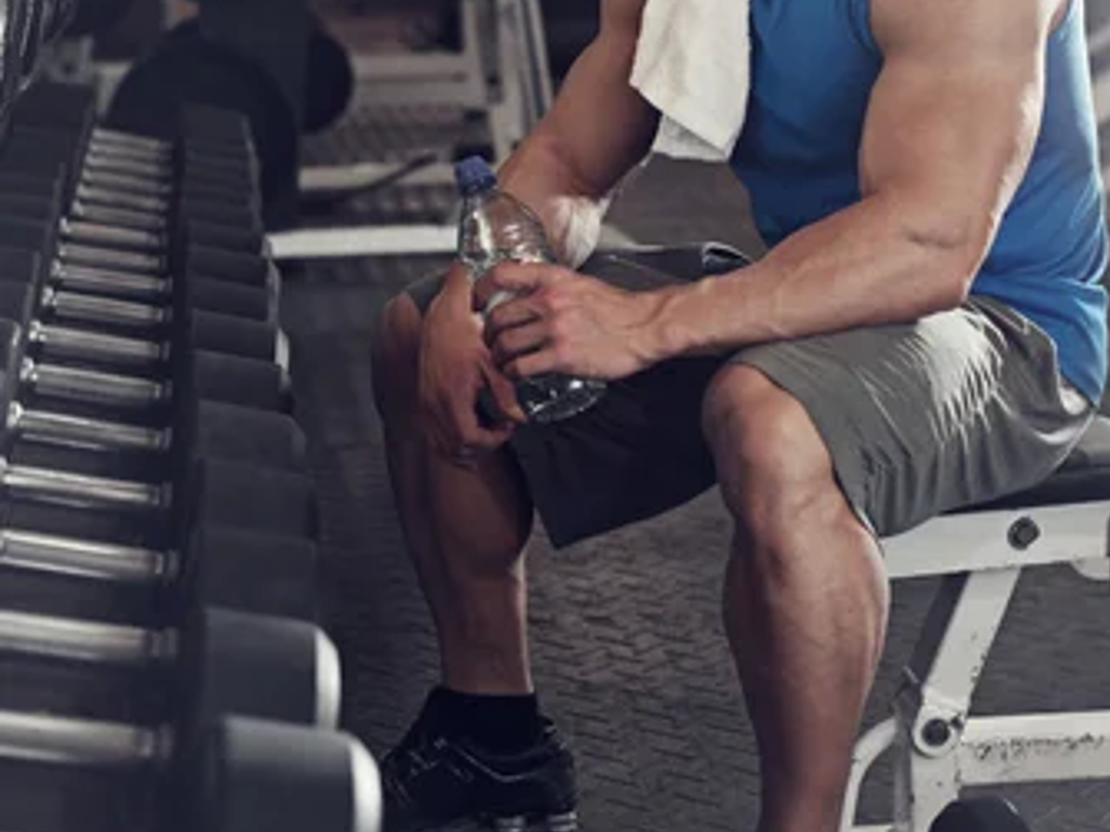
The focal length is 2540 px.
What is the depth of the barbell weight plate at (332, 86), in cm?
562.1
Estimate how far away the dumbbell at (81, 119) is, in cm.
307.2
